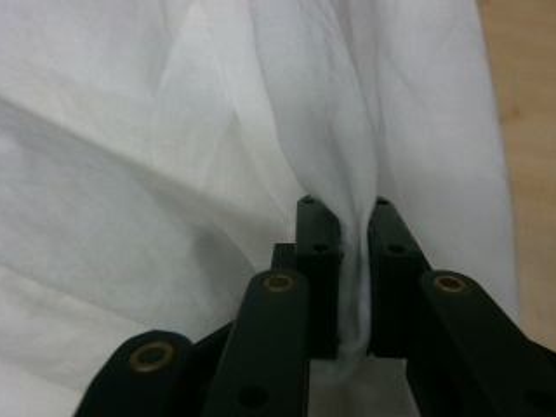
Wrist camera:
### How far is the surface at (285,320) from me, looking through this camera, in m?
Depth: 0.062 metres.

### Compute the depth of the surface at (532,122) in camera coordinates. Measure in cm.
That's 13.4 centimetres.

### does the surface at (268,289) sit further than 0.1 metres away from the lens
no

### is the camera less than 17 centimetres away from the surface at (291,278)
yes

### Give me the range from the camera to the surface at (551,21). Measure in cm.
Maybe 15.2 centimetres.

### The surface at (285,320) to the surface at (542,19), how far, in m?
They're about 0.174 metres apart.

